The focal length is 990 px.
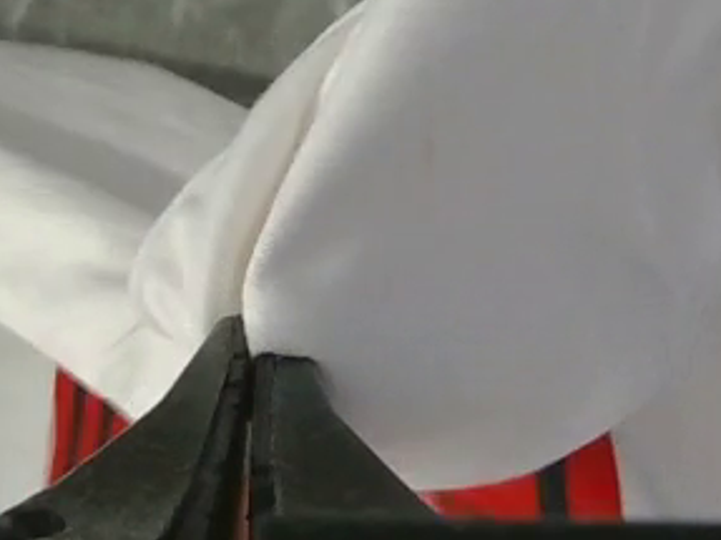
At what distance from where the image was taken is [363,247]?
5.97 inches

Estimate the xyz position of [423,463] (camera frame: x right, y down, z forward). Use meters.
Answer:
(0.010, 0.031, 0.163)

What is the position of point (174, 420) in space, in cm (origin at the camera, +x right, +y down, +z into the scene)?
(-1.9, 1.5, 10.1)

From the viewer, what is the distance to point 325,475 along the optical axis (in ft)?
0.287

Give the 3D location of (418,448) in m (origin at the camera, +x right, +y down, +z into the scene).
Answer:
(0.009, 0.028, 0.161)

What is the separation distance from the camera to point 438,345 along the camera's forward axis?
0.521ft

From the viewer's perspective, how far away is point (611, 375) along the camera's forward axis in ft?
0.592

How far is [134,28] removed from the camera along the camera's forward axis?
13.40 inches

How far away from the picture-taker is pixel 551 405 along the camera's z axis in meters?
0.174

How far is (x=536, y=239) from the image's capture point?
0.168 metres

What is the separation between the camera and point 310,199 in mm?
150

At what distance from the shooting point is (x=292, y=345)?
143mm
